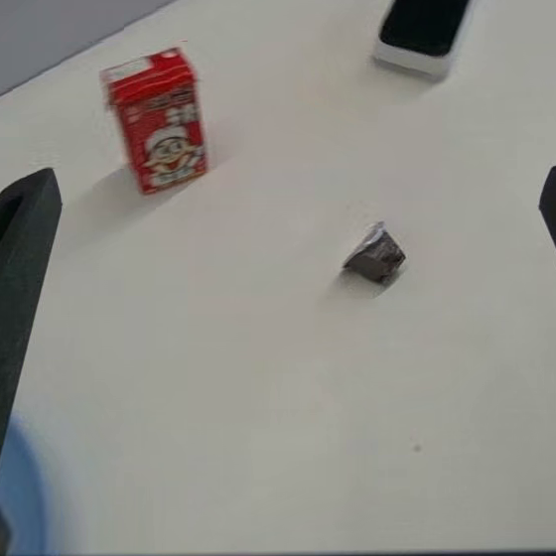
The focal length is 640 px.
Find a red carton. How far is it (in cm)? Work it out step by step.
Position in the image: (152, 87)
Endpoints: (122, 133), (198, 107)
Apparent size = √((198 - 122)² + (133 - 107)²) = 80 px
Actual size ≈ 4.9 cm
Distance from the camera = focal length × actual size / apparent size = 640 × 4.9 / 80 = 39.2 cm
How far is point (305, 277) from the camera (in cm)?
39.2
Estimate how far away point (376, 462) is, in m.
0.328
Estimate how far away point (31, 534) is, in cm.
30.0
